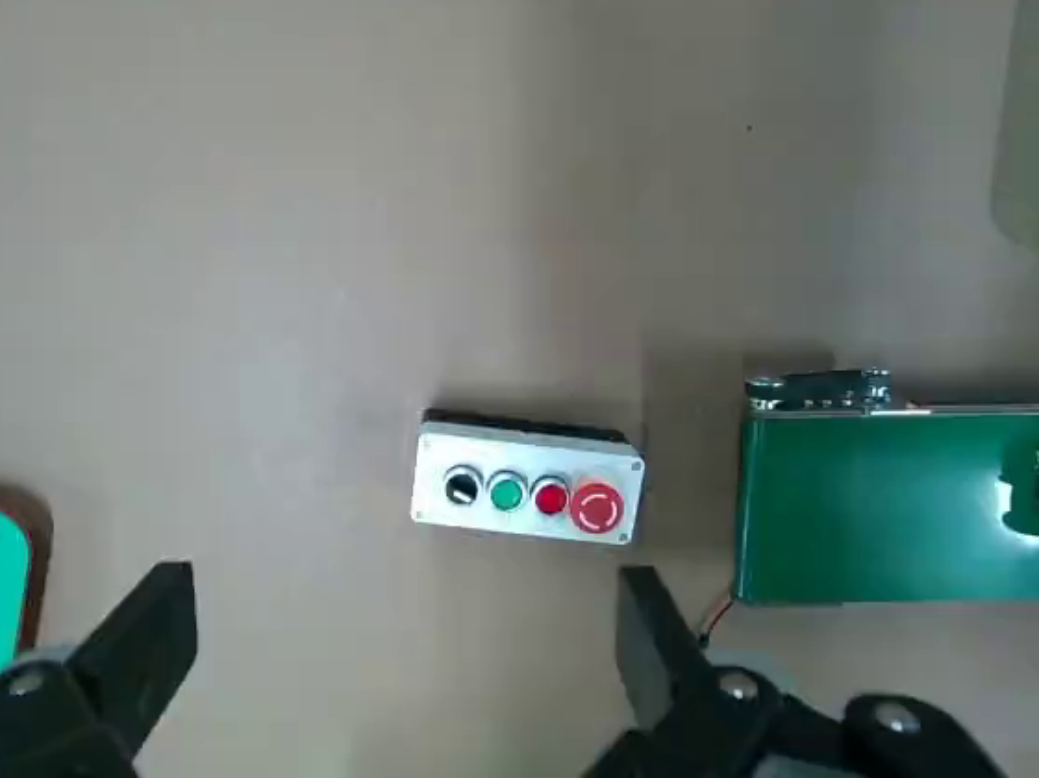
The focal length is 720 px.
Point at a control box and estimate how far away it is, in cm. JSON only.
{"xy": [493, 473], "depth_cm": 53.6}
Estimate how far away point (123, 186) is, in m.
0.56
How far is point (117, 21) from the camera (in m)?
0.54
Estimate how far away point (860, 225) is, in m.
0.57
